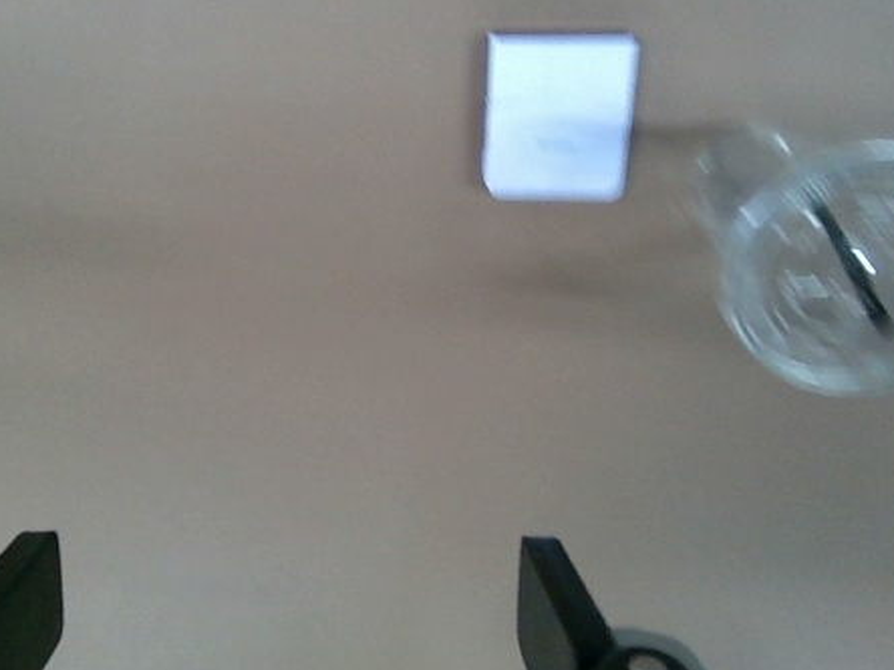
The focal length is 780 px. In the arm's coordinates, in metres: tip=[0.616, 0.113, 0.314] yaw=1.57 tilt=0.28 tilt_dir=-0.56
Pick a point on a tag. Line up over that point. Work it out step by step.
Tag: at (560, 89)
Where the gripper would land: (405, 191)
Error right in the image: about 0.082 m
Error up in the image: about 0.061 m
Image right, in the arm's axes = (cos(yaw), sin(yaw)) = (cos(1.57), sin(1.57)) = (0.001, 1.000)
Image up, in the arm's axes = (-sin(yaw), cos(yaw)) = (-1.000, 0.001)
Move = error right * image right + error up * image up = 0.082 * (0.001, 1.000) + 0.061 * (-1.000, 0.001) = (-0.061, 0.082) m
Goal = tip + move = (0.616, 0.113) + (-0.061, 0.082) = (0.555, 0.195) m
Distance to move = sqrt((-0.061)^2 + 0.082^2) = 0.102 m
Lined up before moving (within 0.02 m)? 0.102 >= 0.02, so no
